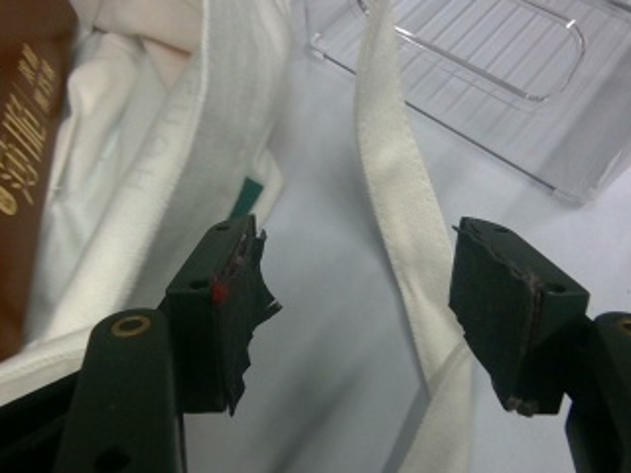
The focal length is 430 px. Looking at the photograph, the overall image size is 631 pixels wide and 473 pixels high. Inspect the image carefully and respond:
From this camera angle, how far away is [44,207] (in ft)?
0.546

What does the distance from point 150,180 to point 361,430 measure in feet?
0.347

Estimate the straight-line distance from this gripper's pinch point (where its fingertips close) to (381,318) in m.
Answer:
0.052

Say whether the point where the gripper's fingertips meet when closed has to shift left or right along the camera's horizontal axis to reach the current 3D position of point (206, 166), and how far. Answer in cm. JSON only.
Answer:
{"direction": "left", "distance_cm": 4.4}

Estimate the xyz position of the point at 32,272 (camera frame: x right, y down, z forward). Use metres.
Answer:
(-0.102, 0.013, 0.154)

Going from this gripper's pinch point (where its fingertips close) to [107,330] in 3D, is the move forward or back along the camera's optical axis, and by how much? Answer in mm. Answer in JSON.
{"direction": "back", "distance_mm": 45}

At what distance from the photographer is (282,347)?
155mm

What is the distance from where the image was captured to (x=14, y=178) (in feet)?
0.495

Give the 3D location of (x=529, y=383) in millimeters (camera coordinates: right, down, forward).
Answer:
(38, 26, 76)

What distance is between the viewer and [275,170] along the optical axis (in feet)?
0.594

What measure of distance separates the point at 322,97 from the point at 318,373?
0.128 metres

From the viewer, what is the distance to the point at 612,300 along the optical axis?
15.6 centimetres

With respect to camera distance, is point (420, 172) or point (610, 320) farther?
point (420, 172)

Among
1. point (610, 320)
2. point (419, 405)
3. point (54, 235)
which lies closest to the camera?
point (610, 320)

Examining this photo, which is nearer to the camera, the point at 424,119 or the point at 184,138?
the point at 184,138

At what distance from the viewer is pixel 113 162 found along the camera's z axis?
0.188 meters

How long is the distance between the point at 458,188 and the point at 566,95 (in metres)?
0.076

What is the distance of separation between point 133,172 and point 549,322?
0.397 feet

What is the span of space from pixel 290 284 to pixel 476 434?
0.082 m

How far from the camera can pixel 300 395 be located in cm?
14.8

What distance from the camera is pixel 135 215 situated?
129 millimetres

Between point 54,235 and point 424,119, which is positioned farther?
point 424,119

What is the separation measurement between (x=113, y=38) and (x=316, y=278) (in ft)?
0.525

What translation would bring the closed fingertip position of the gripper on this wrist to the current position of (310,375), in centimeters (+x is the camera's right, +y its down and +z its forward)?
(-1.2, 4.1, 3.7)

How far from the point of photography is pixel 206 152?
12.8cm

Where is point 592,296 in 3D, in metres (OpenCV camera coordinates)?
(0.103, 0.022, 0.157)

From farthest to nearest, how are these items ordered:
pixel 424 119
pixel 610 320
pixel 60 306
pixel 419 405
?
pixel 424 119 > pixel 419 405 > pixel 60 306 > pixel 610 320
